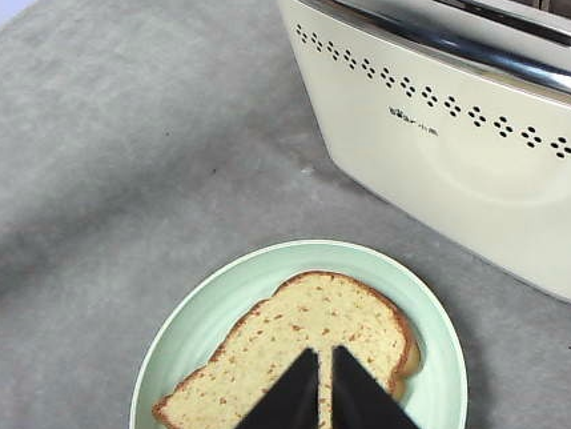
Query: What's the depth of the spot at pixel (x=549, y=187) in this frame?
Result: 27.0 centimetres
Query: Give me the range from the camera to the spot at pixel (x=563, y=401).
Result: 32.2 centimetres
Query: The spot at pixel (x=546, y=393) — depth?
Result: 32.7 centimetres
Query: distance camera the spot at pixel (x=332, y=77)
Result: 34.6 centimetres
